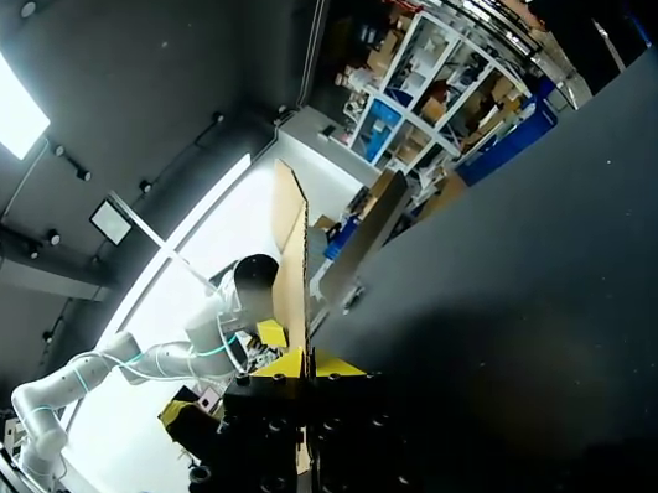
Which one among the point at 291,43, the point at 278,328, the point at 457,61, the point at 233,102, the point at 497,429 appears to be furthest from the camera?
the point at 233,102

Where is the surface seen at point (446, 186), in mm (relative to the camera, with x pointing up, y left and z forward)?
(470, -917, 1849)

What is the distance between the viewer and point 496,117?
1823mm

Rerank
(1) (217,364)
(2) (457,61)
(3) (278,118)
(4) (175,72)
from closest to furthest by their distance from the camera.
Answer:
(1) (217,364)
(2) (457,61)
(4) (175,72)
(3) (278,118)

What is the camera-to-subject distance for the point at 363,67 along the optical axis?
2.415 meters

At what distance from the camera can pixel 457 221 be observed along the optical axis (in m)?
0.389

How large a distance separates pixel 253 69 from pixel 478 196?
3.907 metres

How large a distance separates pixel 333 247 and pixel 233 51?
2837mm

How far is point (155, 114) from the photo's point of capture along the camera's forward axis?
2278 mm

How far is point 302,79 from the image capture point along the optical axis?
335.0cm

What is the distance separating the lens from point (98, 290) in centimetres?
250.0

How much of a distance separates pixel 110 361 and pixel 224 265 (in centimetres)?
288.7

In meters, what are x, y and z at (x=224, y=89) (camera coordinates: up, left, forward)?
(2.235, 1.413, 2.989)

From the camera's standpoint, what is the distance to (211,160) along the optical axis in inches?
134.95

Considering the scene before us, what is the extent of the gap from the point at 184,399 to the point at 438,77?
4.666 meters

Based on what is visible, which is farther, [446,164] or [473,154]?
[446,164]

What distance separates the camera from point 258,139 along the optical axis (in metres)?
3.683

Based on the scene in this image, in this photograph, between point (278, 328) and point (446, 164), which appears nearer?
point (278, 328)

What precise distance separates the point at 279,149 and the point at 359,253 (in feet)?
8.567

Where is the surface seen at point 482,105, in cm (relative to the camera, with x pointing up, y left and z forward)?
(155.1, -171.2, 220.2)

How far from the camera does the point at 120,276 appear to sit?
9.230 feet

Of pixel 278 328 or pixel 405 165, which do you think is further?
pixel 405 165

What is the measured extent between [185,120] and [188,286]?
2236mm
